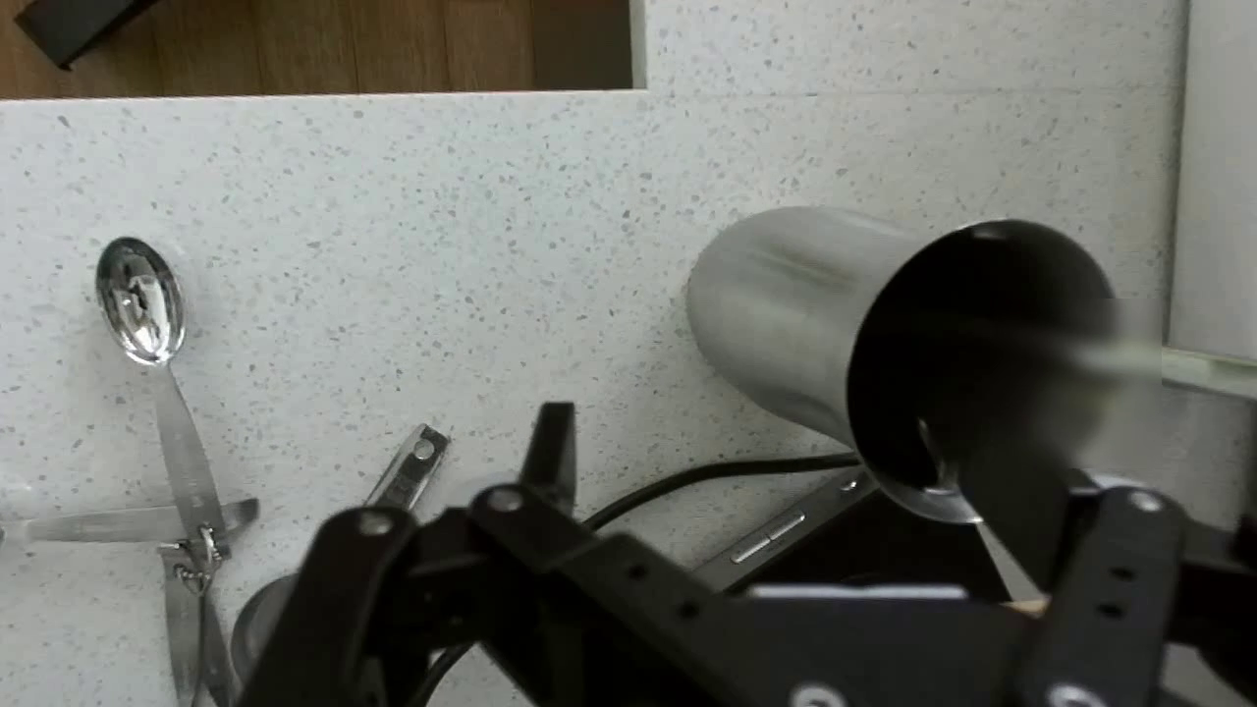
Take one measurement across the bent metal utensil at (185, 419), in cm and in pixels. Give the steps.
Physical span ~ 12.1 cm
Opposite edges: (118, 238), (226, 528)
Span in pixels = sqrt((226 - 118)**2 + (528 - 238)**2) = 309 px
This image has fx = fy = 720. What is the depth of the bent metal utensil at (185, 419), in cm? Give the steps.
Distance from the camera = focal length * physical span / span in pixels = 720 * 12.1 / 309 = 28.2 cm
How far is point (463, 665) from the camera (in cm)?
35.1
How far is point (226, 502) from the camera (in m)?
0.310
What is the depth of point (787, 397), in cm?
23.8
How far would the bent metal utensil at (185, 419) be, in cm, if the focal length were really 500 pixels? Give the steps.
Distance from the camera = focal length * physical span / span in pixels = 500 * 12.1 / 309 = 19.6 cm
